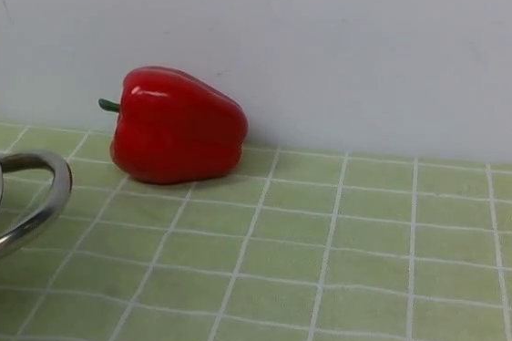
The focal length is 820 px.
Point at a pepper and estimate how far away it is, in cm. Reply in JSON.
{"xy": [181, 125], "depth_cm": 52.8}
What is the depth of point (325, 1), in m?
0.543
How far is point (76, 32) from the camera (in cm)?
59.5
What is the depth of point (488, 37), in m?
0.535
